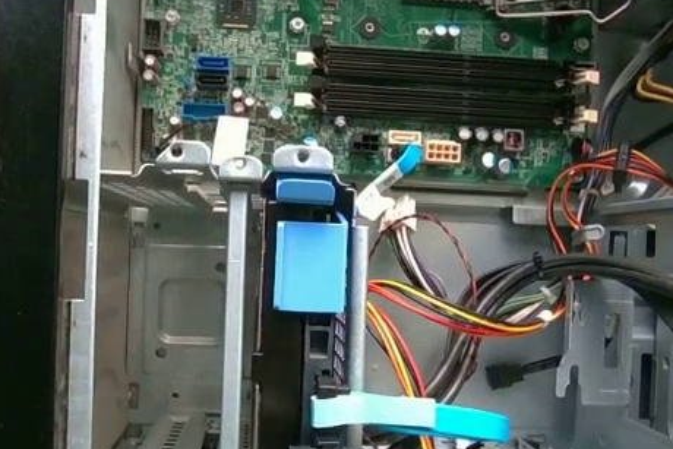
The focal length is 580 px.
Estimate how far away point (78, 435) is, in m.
0.155
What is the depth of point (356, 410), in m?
0.162
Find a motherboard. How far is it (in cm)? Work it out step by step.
Position in the image: (325, 18)
Edge pixels: (142, 40), (590, 40)
Apparent size = 590 - 142 = 448 px
True size ≈ 24.3 cm
Distance from the camera = focal length × true size / apparent size = 580 × 24.3 / 448 = 31.5 cm
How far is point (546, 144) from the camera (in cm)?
31.9
